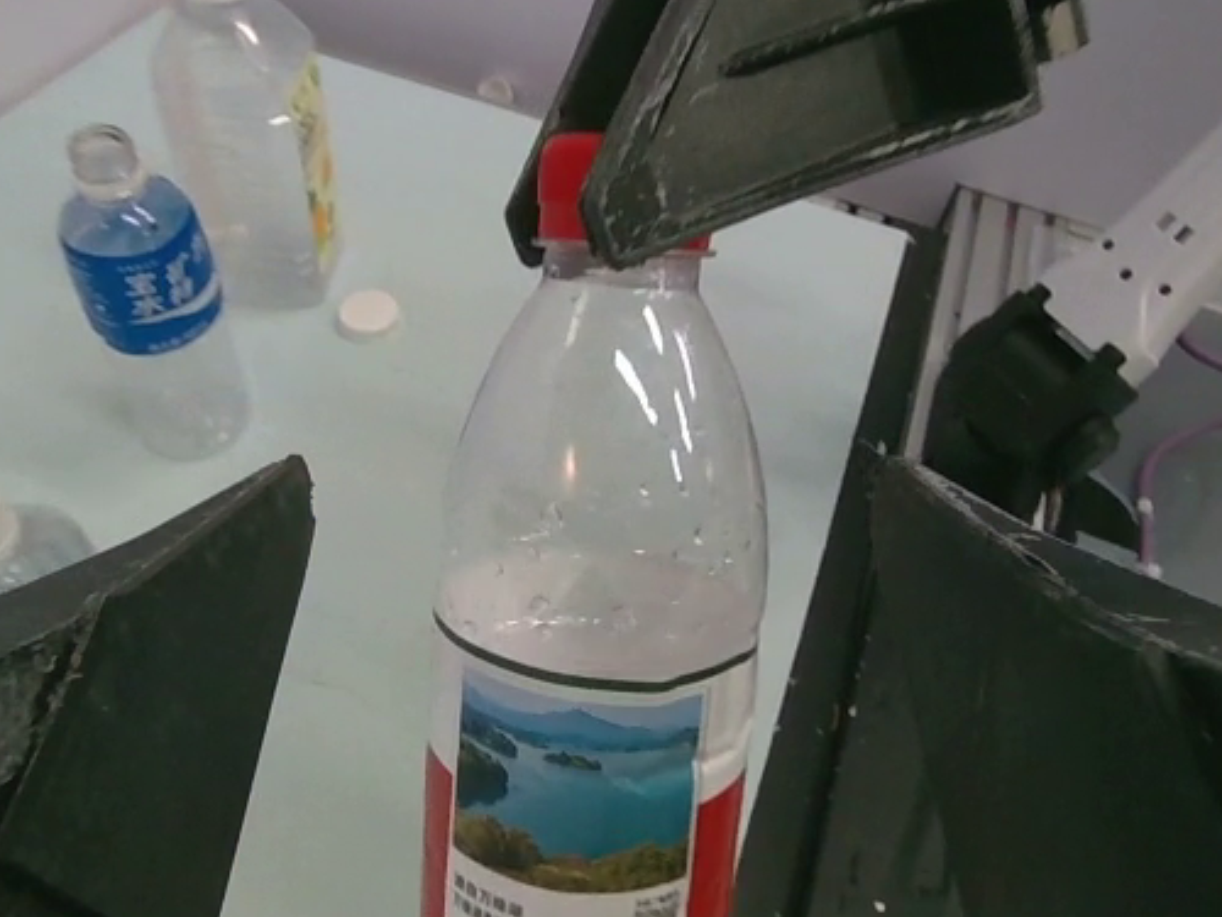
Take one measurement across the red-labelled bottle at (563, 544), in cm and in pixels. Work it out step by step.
Real size ≈ 5.6 cm
Opposite edges: (445, 537), (765, 558)
Size in the image = sqrt((765 - 445)^2 + (558 - 537)^2) = 321 px
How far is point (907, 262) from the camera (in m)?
0.736
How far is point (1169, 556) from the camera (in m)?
0.573
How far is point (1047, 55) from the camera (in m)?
0.171
